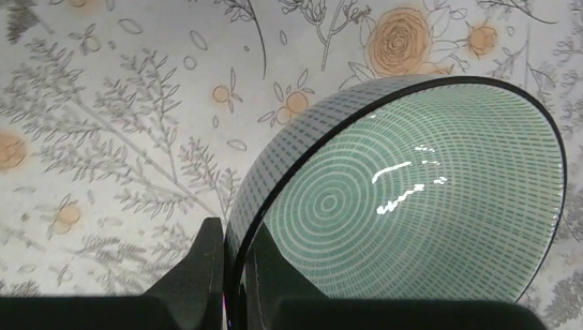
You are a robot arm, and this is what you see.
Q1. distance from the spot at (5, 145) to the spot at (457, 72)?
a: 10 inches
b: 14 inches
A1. a

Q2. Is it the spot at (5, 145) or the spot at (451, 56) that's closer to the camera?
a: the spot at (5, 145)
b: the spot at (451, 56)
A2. a

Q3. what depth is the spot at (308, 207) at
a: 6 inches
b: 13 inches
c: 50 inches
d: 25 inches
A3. a

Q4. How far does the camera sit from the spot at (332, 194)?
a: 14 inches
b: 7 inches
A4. b

